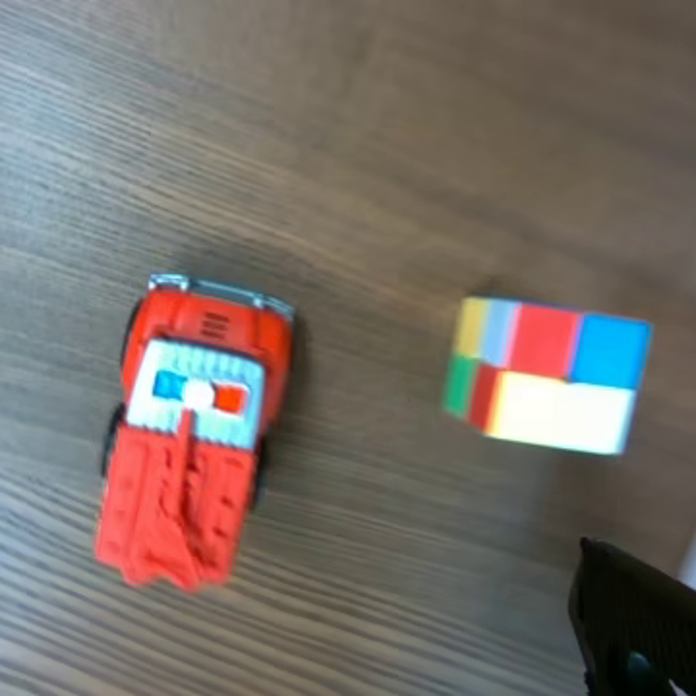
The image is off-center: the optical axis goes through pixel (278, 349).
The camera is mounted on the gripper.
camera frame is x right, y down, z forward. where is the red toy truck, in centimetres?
(-2.3, -0.3, 21.2)
